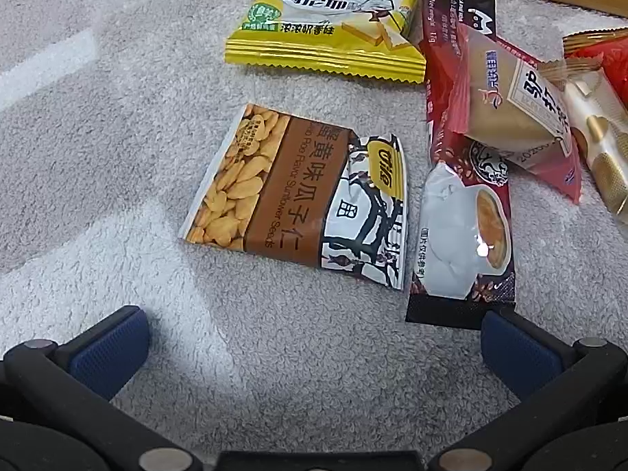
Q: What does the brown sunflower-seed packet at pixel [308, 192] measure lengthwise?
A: 0.068 m
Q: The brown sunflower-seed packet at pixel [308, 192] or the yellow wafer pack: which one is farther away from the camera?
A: The yellow wafer pack
